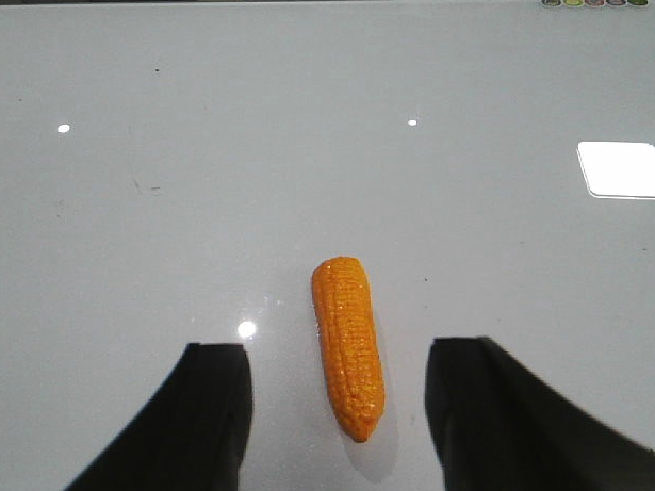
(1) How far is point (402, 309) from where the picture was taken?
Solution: 416 mm.
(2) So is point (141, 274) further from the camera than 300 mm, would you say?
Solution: Yes.
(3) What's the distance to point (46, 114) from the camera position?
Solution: 608 mm.
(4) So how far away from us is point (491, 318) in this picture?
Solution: 406 mm.
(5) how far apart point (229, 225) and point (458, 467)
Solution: 413 mm.
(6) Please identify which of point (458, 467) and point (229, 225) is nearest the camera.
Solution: Point (458, 467).
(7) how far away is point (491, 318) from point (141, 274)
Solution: 290 mm.
